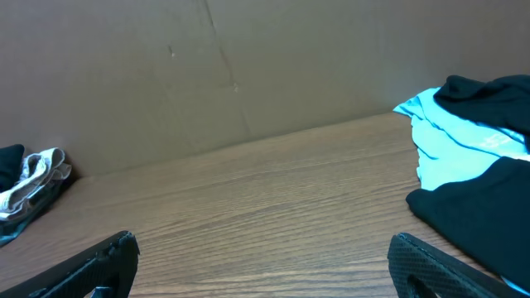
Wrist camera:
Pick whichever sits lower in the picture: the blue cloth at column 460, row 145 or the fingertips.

the fingertips

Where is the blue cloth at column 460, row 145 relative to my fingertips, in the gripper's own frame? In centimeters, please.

right: 29.9 cm, down: 9.3 cm, forward: 29.9 cm

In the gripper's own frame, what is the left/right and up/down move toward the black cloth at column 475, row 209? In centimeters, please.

right: 23.8 cm, down: 11.6 cm

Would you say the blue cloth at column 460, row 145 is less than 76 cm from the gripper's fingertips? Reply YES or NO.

YES

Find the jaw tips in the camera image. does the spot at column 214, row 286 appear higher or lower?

lower

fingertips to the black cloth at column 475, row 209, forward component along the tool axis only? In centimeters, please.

about 17.2 cm

